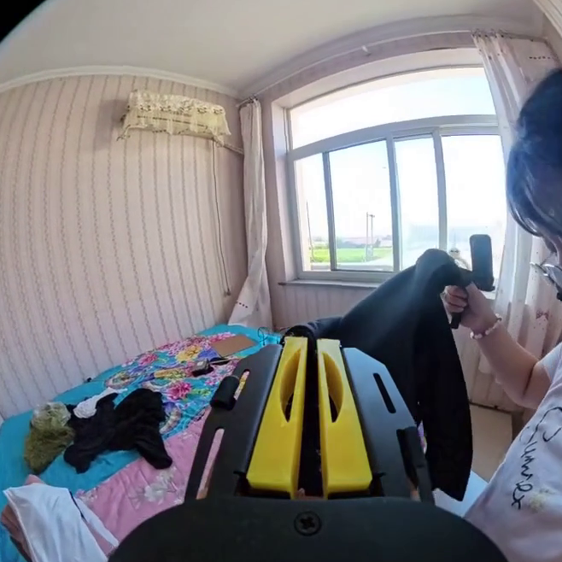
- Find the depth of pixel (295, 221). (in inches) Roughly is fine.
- 100 inches
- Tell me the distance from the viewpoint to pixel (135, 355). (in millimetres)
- 1863 millimetres
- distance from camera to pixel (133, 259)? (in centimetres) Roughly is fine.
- 188 centimetres
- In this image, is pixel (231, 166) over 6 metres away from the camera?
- No
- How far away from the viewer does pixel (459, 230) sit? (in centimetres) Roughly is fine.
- 149 centimetres
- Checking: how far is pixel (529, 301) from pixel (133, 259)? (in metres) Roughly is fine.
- 2.96 metres
